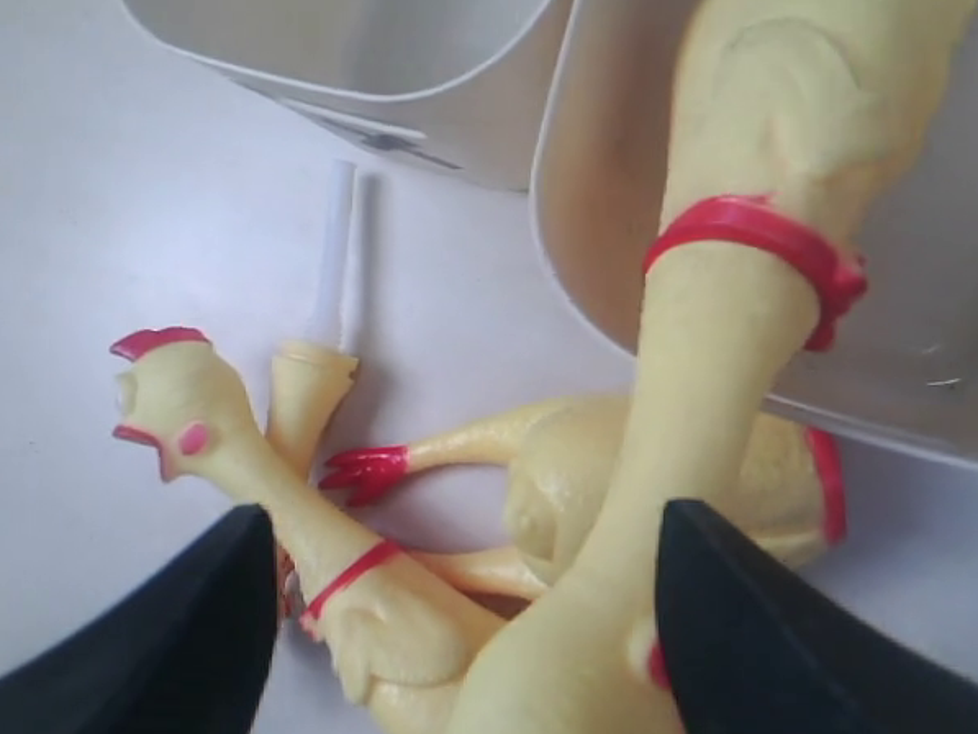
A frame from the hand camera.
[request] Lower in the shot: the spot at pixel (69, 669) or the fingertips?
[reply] The spot at pixel (69, 669)
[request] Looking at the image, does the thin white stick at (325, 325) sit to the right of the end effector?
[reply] No
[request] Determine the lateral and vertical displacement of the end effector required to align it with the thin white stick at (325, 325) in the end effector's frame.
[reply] 7.0 centimetres left, 6.0 centimetres down
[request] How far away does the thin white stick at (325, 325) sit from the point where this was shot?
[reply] ~40.9 centimetres
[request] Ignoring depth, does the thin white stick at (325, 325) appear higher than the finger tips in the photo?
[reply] Yes
